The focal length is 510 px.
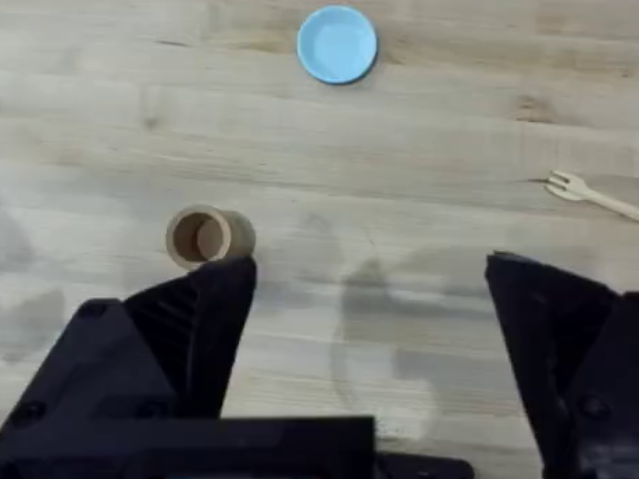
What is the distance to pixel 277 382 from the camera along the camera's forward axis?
50.0 cm

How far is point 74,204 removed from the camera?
1.737 ft

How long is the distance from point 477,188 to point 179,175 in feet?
0.969

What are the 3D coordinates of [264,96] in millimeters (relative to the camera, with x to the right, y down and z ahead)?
(-54, -144, 516)

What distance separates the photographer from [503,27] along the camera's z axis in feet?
1.626

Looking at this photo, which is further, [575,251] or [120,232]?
[120,232]

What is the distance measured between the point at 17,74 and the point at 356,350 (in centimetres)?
44.1

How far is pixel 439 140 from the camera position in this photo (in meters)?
0.496

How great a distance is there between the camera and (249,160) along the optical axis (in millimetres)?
514

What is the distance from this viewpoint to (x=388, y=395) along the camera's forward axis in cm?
48.8

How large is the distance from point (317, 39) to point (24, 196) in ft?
1.088

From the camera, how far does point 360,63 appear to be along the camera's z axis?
49.9 centimetres

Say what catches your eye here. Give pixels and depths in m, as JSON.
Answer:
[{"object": "cup", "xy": [207, 238], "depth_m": 0.492}]

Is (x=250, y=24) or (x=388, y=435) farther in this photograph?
(x=250, y=24)

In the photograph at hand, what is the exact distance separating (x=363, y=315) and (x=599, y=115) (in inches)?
12.13

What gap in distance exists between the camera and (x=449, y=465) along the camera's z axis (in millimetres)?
470

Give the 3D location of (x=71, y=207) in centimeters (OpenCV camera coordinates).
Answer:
(-24.4, -3.2, 53.0)
